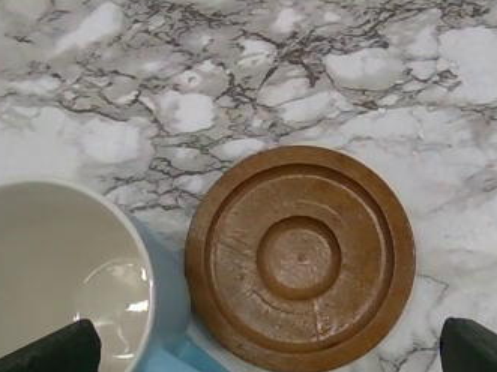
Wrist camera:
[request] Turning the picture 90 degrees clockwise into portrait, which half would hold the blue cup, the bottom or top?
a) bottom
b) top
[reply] b
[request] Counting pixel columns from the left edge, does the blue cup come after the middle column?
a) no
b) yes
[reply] a
